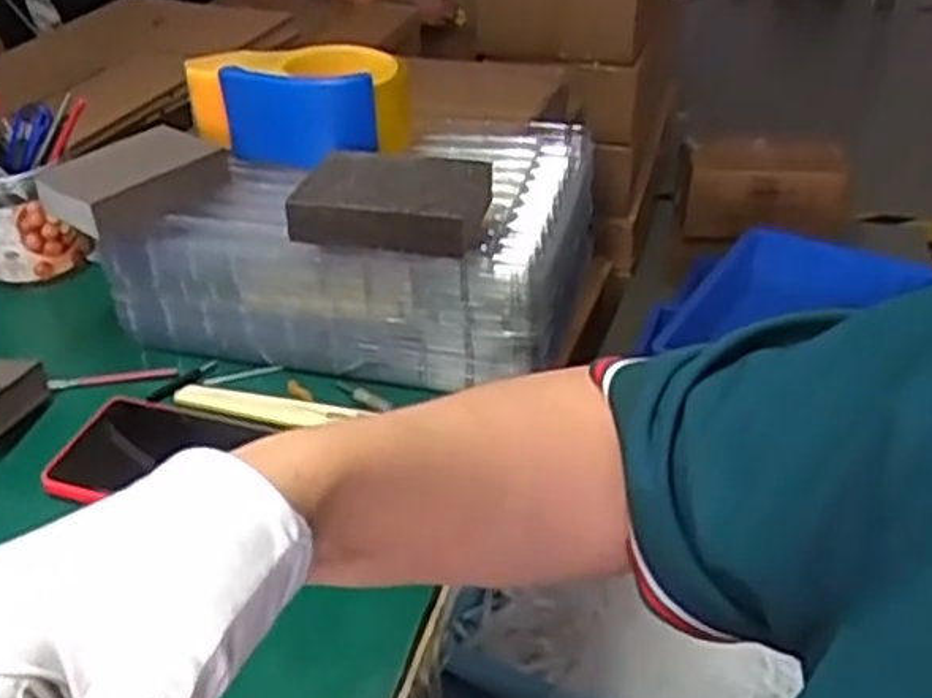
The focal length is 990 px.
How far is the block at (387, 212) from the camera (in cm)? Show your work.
Edge pixels: (290, 193), (487, 212)
Actual size ~ 11.1 cm
Size in pixels = sqrt((487 - 290)**2 + (212 - 193)**2) = 198 px
Depth = focal length * actual size / size in pixels = 990 * 11.1 / 198 = 55.5 cm
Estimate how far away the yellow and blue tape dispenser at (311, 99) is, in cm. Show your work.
Edge pixels: (192, 115), (409, 101)
Actual size ~ 14.5 cm
Size in pixels = sqrt((409 - 192)**2 + (115 - 101)**2) = 217 px
Depth = focal length * actual size / size in pixels = 990 * 14.5 / 217 = 66.2 cm
